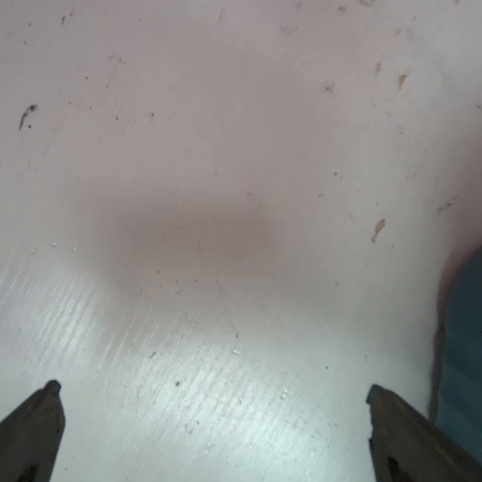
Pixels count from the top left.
finger-to-bright glare seen at x=173, y=368 gap ... 5 cm
